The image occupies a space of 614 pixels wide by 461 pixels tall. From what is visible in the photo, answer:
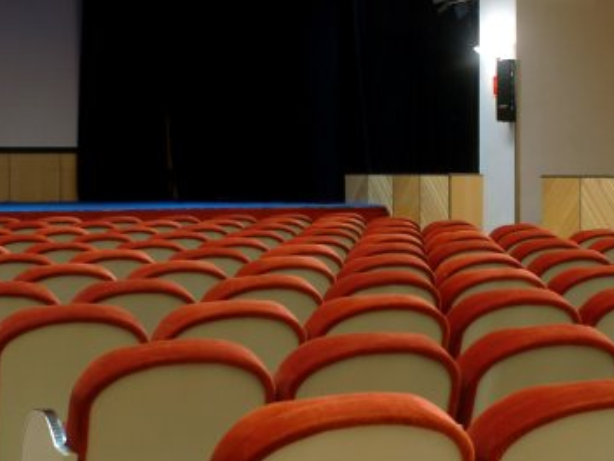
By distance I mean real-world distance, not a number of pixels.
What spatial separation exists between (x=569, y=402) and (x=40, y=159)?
17403 millimetres

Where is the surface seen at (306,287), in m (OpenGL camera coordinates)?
(0.00, -0.20, -4.87)

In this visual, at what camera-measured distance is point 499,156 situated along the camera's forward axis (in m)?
16.7

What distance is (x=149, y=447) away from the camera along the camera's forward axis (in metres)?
3.20

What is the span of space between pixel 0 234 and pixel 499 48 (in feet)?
30.0

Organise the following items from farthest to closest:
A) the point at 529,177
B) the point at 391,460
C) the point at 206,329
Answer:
the point at 529,177 > the point at 206,329 > the point at 391,460

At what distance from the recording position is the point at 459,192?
16.3m

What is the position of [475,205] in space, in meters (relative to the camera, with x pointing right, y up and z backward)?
(2.00, 0.30, -16.54)

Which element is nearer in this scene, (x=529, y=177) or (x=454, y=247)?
(x=454, y=247)

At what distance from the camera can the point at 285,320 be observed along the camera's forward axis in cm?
395

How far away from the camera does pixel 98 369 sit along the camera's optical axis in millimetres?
3074

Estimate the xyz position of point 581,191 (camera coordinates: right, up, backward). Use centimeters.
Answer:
(261, 38, -1330)

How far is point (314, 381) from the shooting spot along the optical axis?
3.22 m

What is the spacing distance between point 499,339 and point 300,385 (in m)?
0.57

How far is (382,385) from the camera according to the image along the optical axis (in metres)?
3.30

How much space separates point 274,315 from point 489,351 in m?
0.72

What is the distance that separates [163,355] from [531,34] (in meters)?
13.9

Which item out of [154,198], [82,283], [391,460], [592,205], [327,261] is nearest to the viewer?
[391,460]

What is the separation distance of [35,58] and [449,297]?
1472 centimetres

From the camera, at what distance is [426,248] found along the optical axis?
8.55 metres

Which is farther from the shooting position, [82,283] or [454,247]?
[454,247]

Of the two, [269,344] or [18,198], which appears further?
[18,198]

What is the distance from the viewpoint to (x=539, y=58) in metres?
16.4
